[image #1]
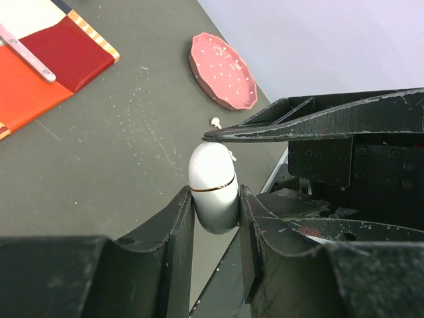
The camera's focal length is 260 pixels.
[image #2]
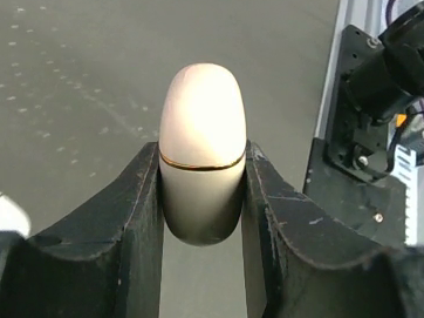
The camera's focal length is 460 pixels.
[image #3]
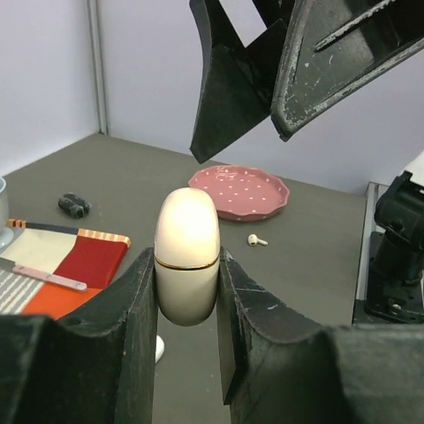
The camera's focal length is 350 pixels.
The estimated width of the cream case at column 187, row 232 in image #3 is 2.1 centimeters.
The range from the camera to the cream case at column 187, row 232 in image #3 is 11.0 centimeters.
